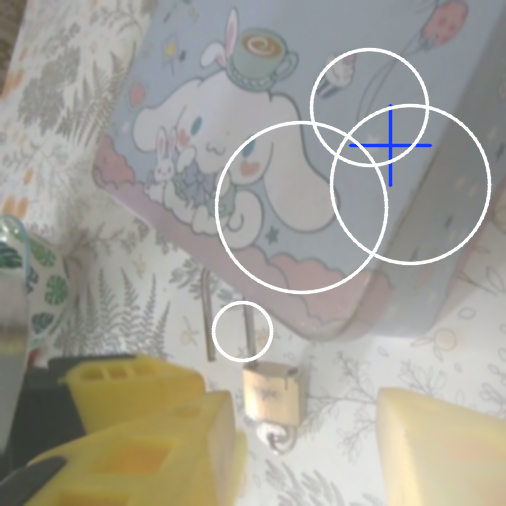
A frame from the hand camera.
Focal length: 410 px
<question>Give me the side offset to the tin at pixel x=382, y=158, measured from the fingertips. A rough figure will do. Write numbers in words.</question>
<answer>Two centimetres right</answer>
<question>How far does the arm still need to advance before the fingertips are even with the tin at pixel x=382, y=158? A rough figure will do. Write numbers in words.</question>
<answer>Five centimetres</answer>
